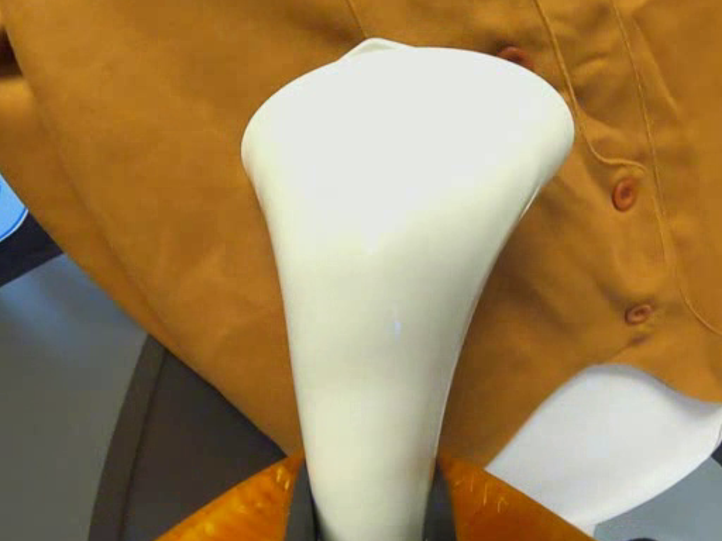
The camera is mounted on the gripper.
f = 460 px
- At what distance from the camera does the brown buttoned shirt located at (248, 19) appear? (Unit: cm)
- 13.8 cm
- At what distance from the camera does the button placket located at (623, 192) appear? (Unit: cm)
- 17.7 cm
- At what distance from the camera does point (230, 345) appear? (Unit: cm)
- 20.0 cm
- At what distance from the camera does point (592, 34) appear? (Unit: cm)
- 13.9 cm
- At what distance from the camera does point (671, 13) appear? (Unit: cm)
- 12.9 cm
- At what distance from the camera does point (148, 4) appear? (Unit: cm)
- 13.1 cm
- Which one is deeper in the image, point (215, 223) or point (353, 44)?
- point (215, 223)
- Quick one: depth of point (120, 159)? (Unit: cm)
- 15.8 cm
